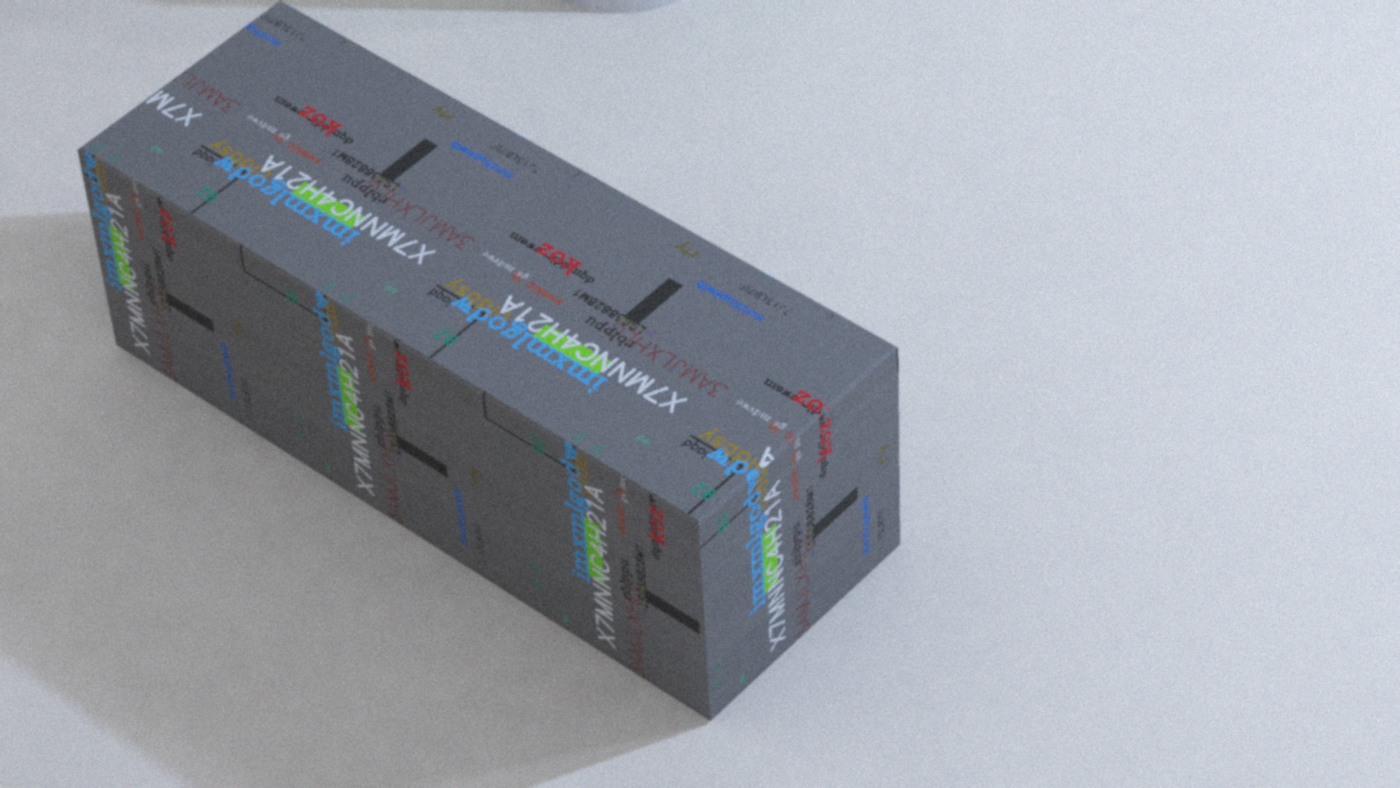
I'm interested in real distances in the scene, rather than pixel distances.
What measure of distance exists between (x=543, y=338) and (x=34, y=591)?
0.152 metres

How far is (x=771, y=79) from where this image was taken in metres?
1.176

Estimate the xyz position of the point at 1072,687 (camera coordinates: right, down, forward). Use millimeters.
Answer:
(91, 72, 1016)

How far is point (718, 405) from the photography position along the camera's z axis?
0.987 metres

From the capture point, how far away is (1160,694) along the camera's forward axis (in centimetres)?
101.4

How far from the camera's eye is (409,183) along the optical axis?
3.431 feet

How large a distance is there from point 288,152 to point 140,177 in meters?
0.038

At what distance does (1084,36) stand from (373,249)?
9.96 inches

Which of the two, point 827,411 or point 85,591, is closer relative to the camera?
point 827,411

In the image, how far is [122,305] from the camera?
1095mm

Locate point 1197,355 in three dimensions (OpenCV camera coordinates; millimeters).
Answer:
(131, -10, 1093)

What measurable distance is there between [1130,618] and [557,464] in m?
0.151

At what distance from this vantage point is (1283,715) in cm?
100.7

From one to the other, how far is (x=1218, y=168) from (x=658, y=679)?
0.237 metres

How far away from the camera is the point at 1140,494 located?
3.477 ft

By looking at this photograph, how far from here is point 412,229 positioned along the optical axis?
3.392 feet

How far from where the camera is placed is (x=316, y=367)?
104.2 centimetres

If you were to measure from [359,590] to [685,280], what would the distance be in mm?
117

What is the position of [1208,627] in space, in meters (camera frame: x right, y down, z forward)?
(0.125, 0.058, 1.028)
